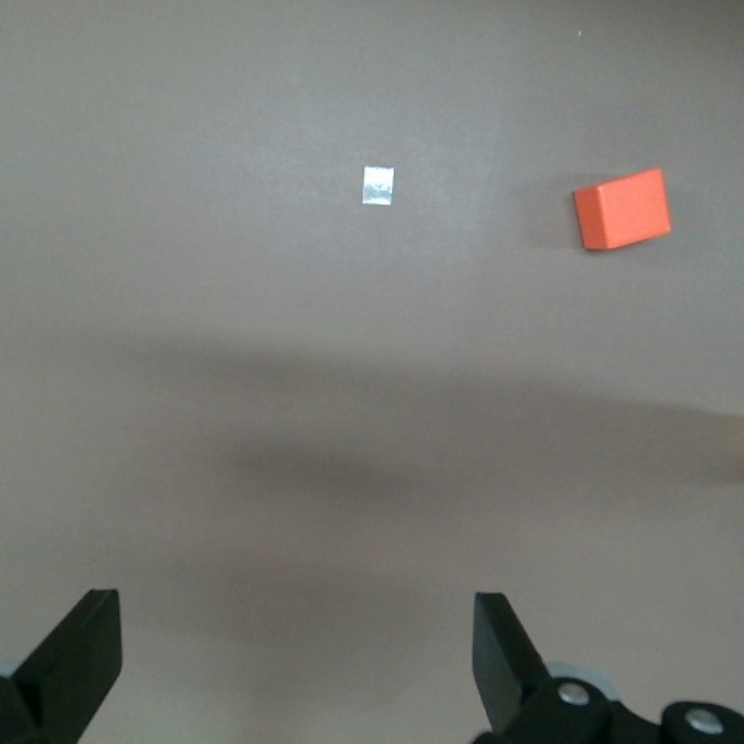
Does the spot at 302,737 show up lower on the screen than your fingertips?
yes
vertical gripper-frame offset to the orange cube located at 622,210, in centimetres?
up: 16.4
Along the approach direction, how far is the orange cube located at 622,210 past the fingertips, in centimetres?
30.3
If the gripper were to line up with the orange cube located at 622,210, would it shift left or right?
right
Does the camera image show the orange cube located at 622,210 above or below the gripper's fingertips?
above
